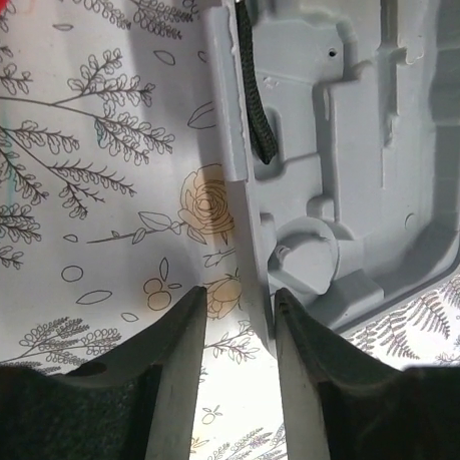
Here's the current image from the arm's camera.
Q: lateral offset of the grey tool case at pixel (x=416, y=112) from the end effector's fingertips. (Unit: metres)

0.081 right

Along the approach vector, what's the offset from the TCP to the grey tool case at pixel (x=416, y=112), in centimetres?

7.8

